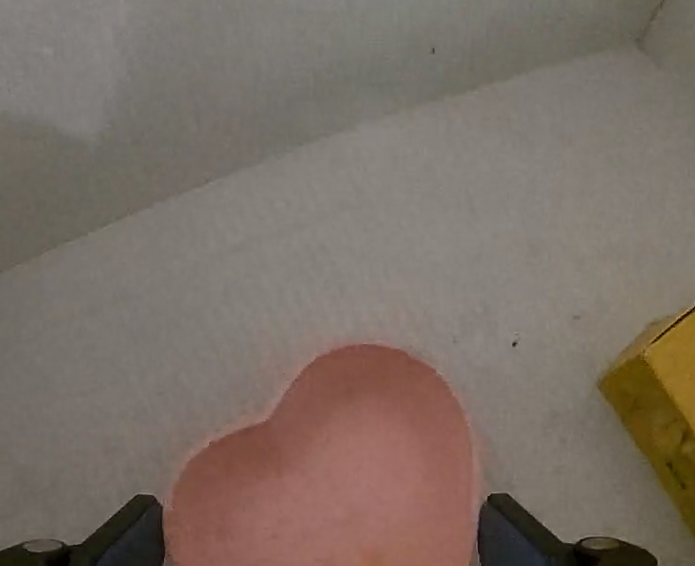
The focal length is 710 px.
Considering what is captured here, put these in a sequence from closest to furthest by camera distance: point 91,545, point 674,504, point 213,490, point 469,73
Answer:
point 91,545, point 213,490, point 674,504, point 469,73

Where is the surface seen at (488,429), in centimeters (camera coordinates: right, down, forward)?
(3.7, 3.8, 18.0)

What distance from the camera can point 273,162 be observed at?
202 mm

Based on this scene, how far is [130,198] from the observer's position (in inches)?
7.33

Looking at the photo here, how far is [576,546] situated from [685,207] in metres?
0.144

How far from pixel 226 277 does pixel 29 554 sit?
10.5 cm

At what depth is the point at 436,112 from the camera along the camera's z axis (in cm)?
21.2

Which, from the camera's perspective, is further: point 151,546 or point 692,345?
point 692,345

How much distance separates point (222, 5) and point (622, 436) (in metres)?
0.149

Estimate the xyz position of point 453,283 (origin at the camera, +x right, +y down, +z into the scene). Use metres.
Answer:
(0.029, 0.000, 0.194)

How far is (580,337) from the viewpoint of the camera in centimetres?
19.1

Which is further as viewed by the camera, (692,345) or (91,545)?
(692,345)

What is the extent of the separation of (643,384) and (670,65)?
0.404 ft

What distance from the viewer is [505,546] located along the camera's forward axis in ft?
0.402

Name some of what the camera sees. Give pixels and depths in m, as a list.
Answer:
- pink heart dish [331,514]: 0.151 m

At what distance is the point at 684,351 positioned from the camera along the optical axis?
0.523 ft

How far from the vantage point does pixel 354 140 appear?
20.7cm

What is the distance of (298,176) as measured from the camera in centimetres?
20.1
